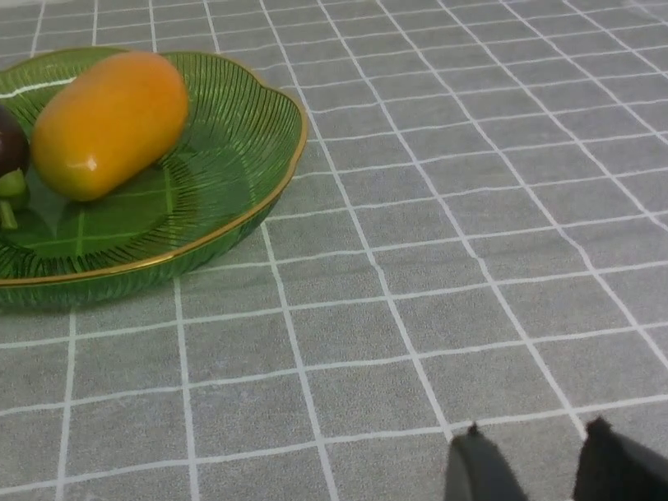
How wide do my fingers need to spread to hold the brown-orange vegetable? 0.061 m.
Please report the distance between the lens and the brown-orange vegetable. 0.386 m.
The plate at (90, 252) from the brown-orange vegetable at (109, 126), distance? 0.066 m.
what is distance of the plate at (90, 252) to the camera 0.380 m.
